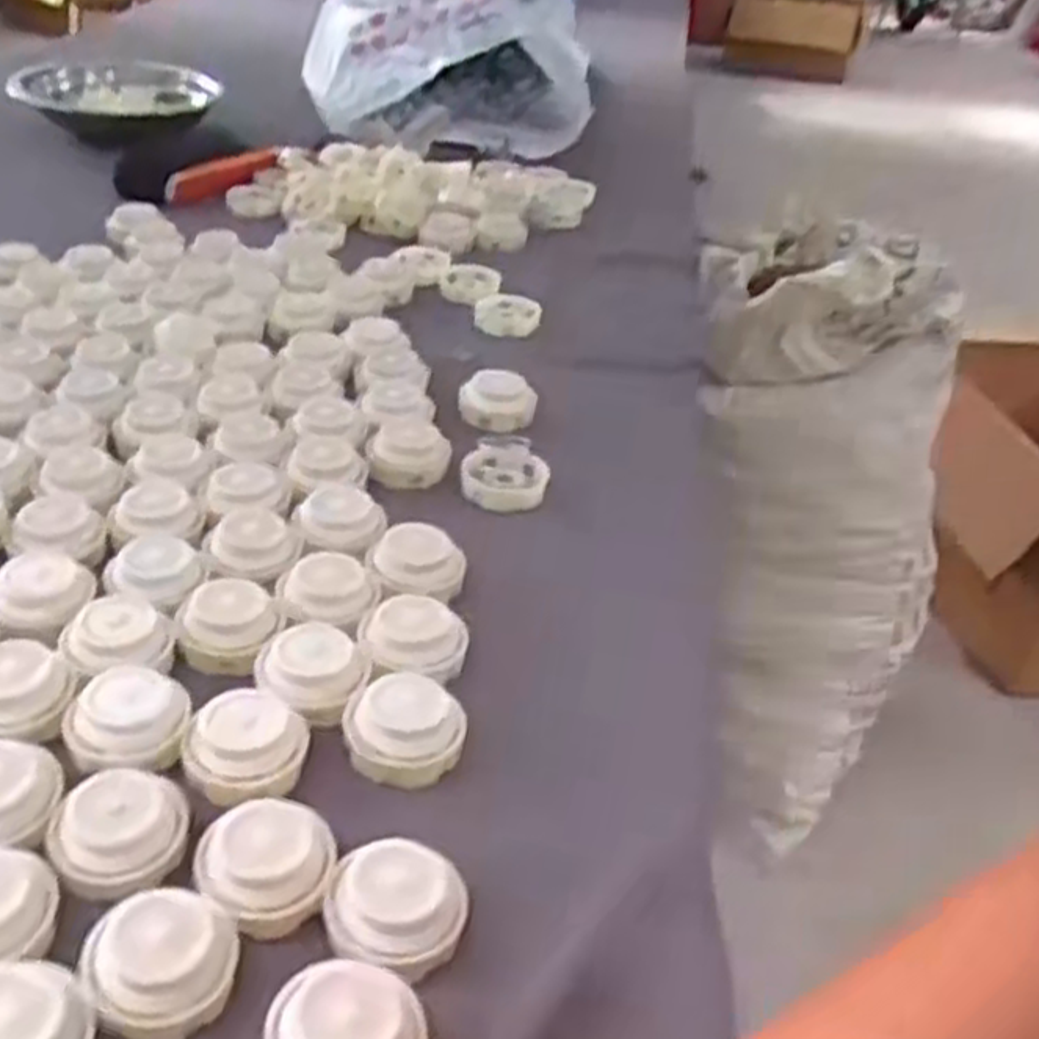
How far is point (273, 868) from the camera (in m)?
0.49
